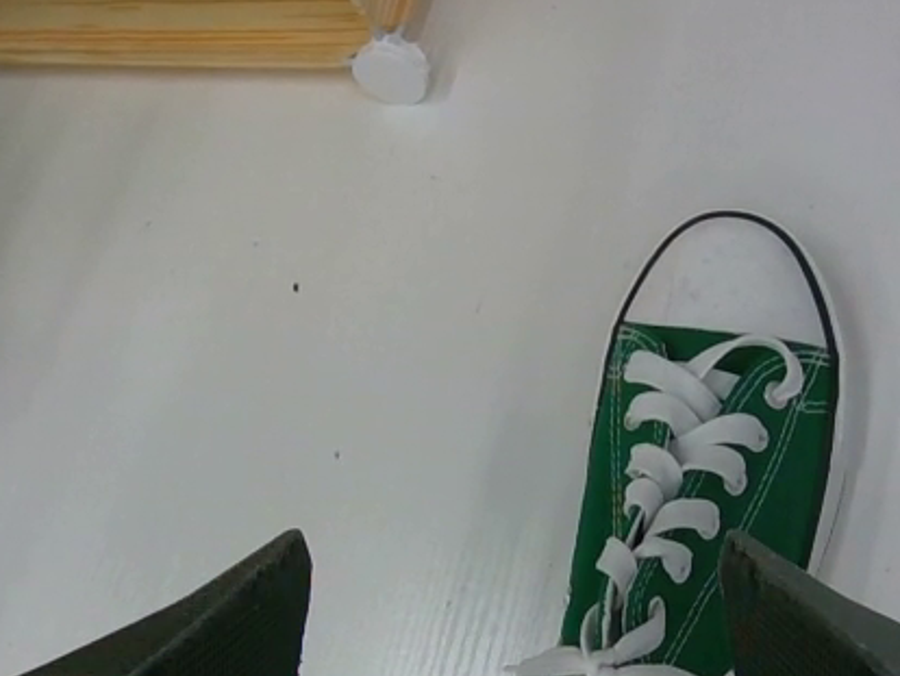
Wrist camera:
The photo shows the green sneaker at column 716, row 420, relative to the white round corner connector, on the right.
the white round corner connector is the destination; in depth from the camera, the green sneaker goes farther
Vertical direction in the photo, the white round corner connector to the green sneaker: down.
